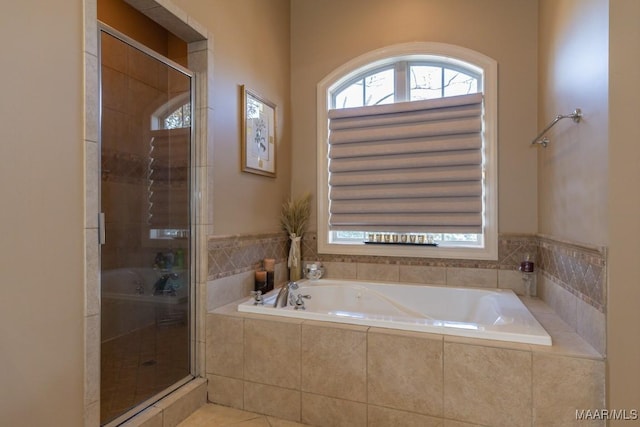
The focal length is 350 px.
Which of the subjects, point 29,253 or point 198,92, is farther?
point 198,92

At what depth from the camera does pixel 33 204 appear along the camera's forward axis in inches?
49.3

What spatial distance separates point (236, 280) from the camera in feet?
7.77

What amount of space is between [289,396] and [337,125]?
82.4 inches

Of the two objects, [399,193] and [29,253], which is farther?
[399,193]

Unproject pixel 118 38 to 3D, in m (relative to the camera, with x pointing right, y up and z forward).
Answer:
(-0.97, 0.85, 1.71)

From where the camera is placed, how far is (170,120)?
204 cm

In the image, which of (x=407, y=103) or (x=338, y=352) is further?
(x=407, y=103)

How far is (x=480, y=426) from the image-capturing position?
1.57 m

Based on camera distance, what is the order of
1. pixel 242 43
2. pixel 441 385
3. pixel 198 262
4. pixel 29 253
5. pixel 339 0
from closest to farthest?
pixel 29 253, pixel 441 385, pixel 198 262, pixel 242 43, pixel 339 0

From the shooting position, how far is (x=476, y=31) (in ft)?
8.80

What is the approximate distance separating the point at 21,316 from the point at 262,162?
177 centimetres

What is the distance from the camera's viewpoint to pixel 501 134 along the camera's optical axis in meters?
2.62

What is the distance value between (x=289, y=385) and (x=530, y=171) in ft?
7.18

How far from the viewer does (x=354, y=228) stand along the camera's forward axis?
299cm

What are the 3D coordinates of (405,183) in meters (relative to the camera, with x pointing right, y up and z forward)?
(0.68, 0.24, 2.83)

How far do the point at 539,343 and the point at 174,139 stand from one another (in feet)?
7.00

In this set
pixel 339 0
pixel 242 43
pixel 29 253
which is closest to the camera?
pixel 29 253

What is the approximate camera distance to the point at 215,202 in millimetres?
2207

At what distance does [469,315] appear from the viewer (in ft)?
8.16

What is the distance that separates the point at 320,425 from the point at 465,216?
1758 millimetres

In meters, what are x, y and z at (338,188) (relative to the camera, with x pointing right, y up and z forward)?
(0.16, 0.22, 3.04)

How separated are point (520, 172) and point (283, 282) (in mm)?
2012
